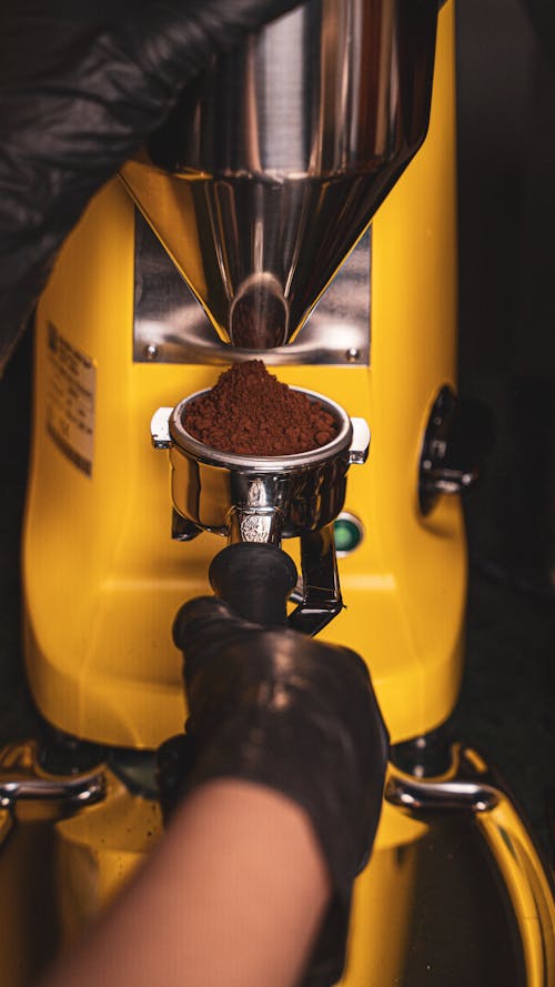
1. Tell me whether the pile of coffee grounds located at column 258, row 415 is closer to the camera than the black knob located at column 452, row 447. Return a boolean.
true
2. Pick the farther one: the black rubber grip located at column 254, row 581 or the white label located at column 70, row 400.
The white label sits farther back.
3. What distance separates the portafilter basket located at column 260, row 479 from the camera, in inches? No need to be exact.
Looks like 24 inches.
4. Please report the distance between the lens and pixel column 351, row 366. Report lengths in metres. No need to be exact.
0.72 metres or so.
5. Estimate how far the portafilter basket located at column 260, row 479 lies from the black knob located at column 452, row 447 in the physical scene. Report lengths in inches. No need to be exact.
About 7 inches, straight-line.
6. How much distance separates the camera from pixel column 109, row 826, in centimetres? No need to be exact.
Close to 72 centimetres.
